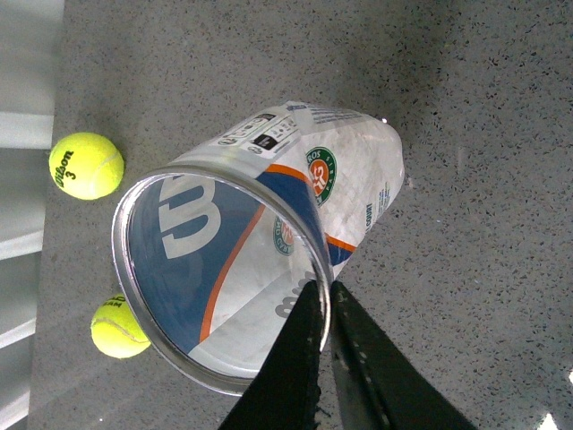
What depth does the camera see the spot at column 88, row 236 at, in inches? Number only.
17.3

Measure how far the spot at column 329, row 223 and the spot at column 202, row 223 are from each other. Give it in inches. Number only.
1.9

Estimate the true distance between the spot at column 413, row 198 and the spot at column 88, row 236. Give it in inches. Number only.
15.0

Tell me: the spot at column 283, row 206 or the spot at column 151, row 292, which is nearer the camera?
spot at column 283, row 206

Say the depth of the spot at column 329, row 223. Give it in inches. Number only.
5.5

Which is further off, the spot at column 413, row 198 or the spot at column 135, row 273?
spot at column 413, row 198

Work out how far the spot at column 202, row 223 is from the camera's viewpoint. Give it in inches. Number only.
5.3

